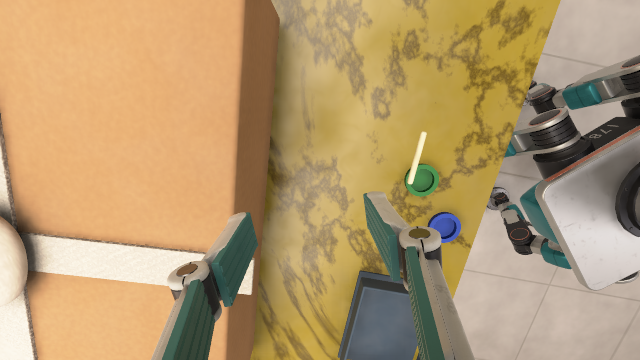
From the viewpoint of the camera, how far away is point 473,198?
395 millimetres

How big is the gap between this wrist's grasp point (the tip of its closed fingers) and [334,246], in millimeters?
254

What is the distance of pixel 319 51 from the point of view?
0.348 meters

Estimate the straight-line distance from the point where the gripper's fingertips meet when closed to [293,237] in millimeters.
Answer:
248

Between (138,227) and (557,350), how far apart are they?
188.4 centimetres

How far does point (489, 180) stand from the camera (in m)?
0.389

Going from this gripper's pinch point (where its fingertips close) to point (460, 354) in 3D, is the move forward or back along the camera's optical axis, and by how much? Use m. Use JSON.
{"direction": "back", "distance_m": 0.095}

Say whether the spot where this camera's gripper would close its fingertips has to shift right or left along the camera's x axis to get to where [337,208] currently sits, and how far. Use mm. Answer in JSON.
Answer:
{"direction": "right", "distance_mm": 31}

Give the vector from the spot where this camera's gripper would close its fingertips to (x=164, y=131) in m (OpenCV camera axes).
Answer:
(-0.110, -0.067, 0.045)

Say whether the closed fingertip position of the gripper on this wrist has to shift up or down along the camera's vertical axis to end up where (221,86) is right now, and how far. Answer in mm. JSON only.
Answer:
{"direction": "up", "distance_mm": 98}

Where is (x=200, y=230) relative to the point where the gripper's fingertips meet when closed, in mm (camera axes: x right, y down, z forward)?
(-91, 11, 65)

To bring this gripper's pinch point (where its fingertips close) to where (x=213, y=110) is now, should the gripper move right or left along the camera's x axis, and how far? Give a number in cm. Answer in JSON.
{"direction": "left", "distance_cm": 7.2}

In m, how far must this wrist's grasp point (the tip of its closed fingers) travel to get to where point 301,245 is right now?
0.253

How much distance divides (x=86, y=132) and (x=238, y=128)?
0.370 ft

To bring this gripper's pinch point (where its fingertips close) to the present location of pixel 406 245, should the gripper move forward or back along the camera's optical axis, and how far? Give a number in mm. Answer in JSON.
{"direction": "back", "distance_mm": 52}

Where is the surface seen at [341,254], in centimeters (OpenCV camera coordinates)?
(3.1, 10.8, 41.7)

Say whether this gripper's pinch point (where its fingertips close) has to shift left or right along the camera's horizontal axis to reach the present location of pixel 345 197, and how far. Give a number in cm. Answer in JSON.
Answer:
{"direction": "right", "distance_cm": 4.1}

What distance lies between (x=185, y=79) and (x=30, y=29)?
4.23 inches

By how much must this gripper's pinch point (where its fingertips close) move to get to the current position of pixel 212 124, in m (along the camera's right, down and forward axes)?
(-0.073, -0.072, 0.044)

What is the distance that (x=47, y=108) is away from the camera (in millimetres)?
210
